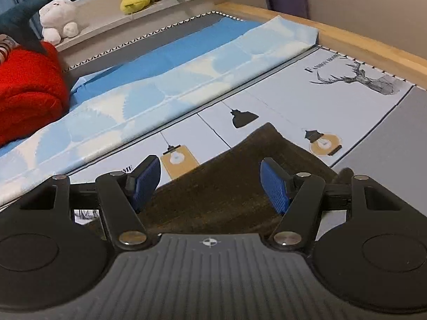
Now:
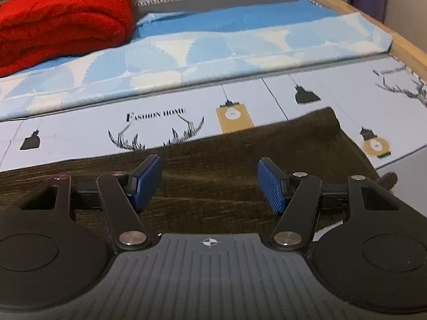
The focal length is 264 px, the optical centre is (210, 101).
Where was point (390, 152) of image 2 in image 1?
[341, 146]
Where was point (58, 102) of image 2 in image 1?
[18, 188]
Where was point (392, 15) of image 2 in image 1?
[315, 7]
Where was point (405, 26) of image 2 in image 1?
[330, 11]
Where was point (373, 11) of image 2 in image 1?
[295, 9]
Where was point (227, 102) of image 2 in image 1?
[169, 147]
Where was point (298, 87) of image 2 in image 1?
[234, 112]
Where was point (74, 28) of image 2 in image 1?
[13, 112]
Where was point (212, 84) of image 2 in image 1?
[152, 134]
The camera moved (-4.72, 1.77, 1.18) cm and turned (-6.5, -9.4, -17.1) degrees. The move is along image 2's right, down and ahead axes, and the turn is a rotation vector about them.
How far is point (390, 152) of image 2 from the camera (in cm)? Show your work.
Match in image 1: (341, 146)
Lens distortion: too large to triangulate
Depth ≈ 38.5 cm
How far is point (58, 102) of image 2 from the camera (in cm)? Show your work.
Match in image 1: (18, 188)
Lens distortion: too large to triangulate
Depth ≈ 58.8 cm
